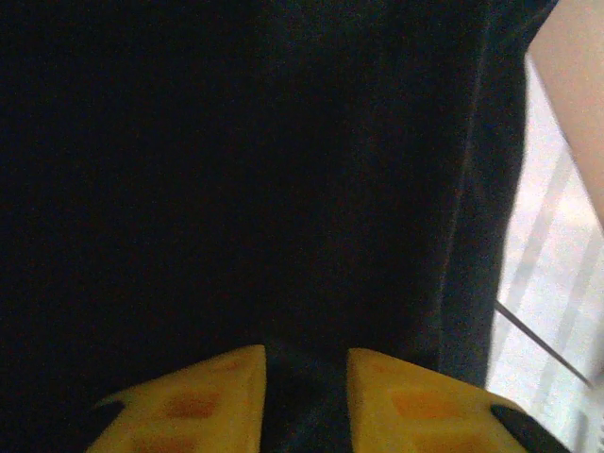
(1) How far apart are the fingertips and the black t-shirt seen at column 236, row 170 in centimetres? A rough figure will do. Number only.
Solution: 5
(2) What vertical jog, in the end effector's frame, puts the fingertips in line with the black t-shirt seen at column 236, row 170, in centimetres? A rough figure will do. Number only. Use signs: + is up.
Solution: 5
